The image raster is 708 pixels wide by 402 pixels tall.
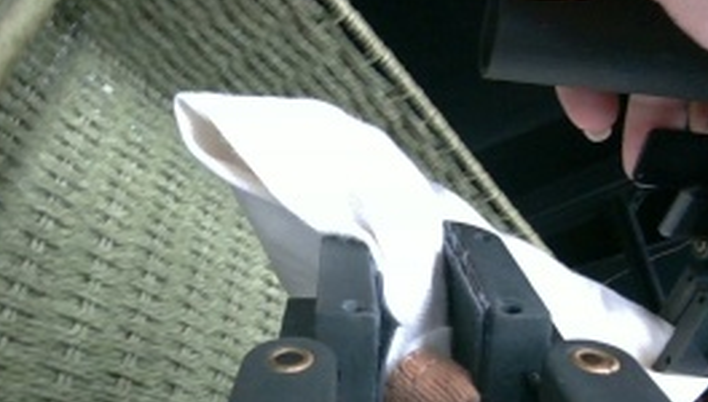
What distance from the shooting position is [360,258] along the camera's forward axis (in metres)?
0.094

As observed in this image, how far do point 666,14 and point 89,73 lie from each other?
260 mm

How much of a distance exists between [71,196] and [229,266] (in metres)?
0.092

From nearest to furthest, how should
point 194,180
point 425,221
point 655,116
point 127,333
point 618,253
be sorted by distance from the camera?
1. point 425,221
2. point 655,116
3. point 127,333
4. point 194,180
5. point 618,253

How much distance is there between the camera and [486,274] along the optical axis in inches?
3.57

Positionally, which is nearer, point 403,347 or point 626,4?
point 403,347

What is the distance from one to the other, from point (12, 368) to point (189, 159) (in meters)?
0.150

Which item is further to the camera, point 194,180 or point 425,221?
point 194,180

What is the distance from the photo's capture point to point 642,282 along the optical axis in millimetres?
1224

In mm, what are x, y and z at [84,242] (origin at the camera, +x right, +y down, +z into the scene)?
(-117, 18, 252)

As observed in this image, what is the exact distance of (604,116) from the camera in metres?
0.153

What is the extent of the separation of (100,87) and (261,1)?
9.2 cm

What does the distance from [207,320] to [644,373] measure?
9.81 inches

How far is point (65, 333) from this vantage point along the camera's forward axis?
228 millimetres

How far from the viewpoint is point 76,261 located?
24.5 centimetres

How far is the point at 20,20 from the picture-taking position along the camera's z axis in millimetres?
135

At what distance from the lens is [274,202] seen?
11.0 centimetres

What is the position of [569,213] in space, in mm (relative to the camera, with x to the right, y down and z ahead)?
(502, 29, 1353)

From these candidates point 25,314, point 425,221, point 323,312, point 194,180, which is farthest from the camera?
point 194,180

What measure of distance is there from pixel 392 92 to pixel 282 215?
0.225 metres

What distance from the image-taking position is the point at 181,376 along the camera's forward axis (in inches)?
10.37

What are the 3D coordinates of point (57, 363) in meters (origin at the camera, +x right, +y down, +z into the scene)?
(-0.114, 0.063, 0.220)
